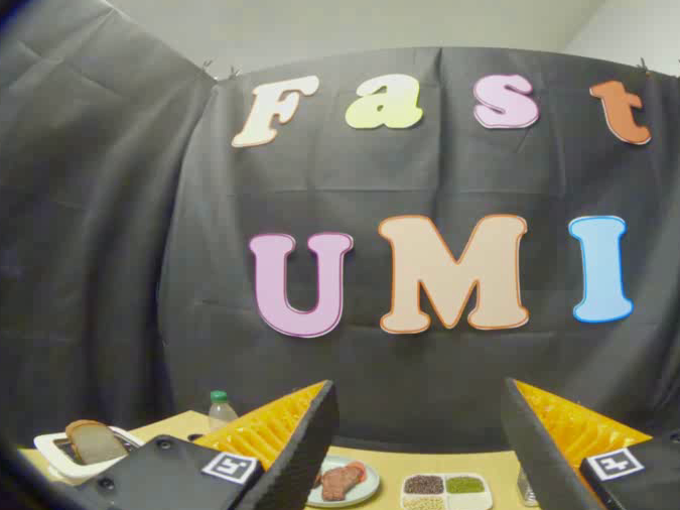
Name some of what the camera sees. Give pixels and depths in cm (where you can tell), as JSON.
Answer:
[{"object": "bread slice", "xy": [96, 440]}, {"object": "bottle", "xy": [220, 406], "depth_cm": 53.3}, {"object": "divided dish", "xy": [445, 495], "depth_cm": 41.3}]

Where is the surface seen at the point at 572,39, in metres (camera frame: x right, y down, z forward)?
(1.218, -1.490, 1.158)

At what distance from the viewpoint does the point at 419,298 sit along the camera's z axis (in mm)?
700

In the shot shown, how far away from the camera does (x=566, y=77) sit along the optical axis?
640 mm

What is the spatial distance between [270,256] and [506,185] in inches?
23.86

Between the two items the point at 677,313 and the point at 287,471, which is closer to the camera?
the point at 287,471

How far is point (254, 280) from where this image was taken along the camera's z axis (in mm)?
856

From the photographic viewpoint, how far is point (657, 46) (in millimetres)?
545

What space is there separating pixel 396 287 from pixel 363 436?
1.473ft

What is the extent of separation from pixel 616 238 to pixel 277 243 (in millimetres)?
818

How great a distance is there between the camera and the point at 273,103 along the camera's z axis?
0.932 m

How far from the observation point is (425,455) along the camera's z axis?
614 mm

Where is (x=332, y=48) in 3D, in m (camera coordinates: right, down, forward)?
(-0.120, -1.183, 1.376)

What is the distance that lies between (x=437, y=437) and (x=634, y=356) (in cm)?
51.5

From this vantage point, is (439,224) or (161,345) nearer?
(439,224)

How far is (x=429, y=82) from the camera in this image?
76.1cm

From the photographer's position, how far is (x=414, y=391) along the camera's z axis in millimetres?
682

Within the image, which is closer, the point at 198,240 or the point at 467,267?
the point at 467,267
